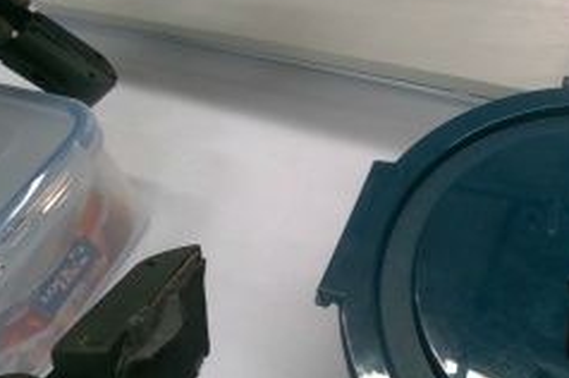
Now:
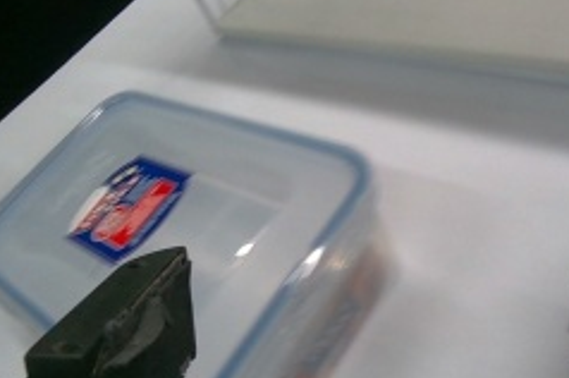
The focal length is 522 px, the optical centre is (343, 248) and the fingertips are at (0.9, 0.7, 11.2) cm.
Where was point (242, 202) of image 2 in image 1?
out of view
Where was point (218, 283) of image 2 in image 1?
out of view
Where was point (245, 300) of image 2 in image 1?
out of view
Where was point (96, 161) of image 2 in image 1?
out of view
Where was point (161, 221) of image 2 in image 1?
out of view
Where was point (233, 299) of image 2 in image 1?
out of view
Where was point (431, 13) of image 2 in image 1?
[250, 5]
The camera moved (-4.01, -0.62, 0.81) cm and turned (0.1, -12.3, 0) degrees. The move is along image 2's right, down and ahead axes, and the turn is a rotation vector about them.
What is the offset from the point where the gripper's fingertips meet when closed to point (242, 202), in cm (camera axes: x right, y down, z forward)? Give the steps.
Same point in image 1: out of view, so can't triangulate
Depth by eye ≈ 20.7 cm
Right of the camera = (x − centre x) × depth / focal length = (242 − 343) × 20.7 / 522 = -4.0 cm
Down from the camera = (y − centre y) × depth / focal length = (202 − 248) × 20.7 / 522 = -1.8 cm
Offset = (right, down, depth) − fingertips = (-4.0, -1.8, 20.7) − (0.9, 0.7, 11.2) = (-4.9, -2.5, 9.5) cm
Between the fingers? no
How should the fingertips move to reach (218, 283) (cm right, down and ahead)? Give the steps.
Same point in image 1: out of view, so can't triangulate
Depth by eye ≈ 18.8 cm
Right of the camera = (x − centre x) × depth / focal length = (218 − 343) × 18.8 / 522 = -4.5 cm
Down from the camera = (y − centre y) × depth / focal length = (283 − 248) × 18.8 / 522 = 1.3 cm
Offset = (right, down, depth) − fingertips = (-4.5, 1.3, 18.8) − (0.9, 0.7, 11.2) = (-5.4, 0.6, 7.6) cm
Between the fingers? no
